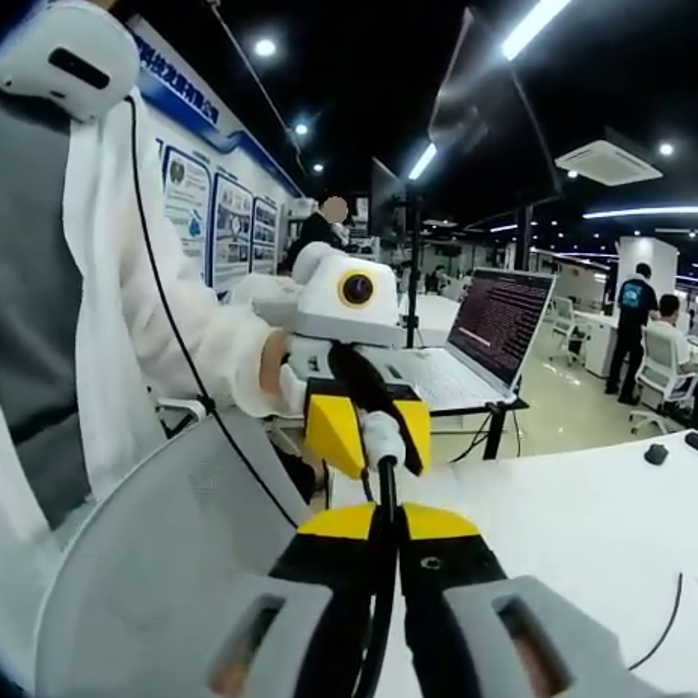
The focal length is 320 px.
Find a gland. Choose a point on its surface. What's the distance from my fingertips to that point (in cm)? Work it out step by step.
Where the fingertips would meet: pixel (402, 509), depth ≈ 12.5 cm
Gland: pixel (382, 440), depth ≈ 14.0 cm
Forward = object depth − fingertip depth = 14.0 − 12.5 = 1.5 cm
Right of the fingertips ≈ -0.9 cm
Down from the fingertips ≈ -2.7 cm
Straight-line distance = √(forward² + right² + down²) = √(1.5² + (-0.9)² + (-2.7)²) = 3.2 cm
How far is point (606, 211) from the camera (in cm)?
393.1
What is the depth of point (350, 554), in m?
0.073
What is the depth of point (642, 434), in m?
2.158
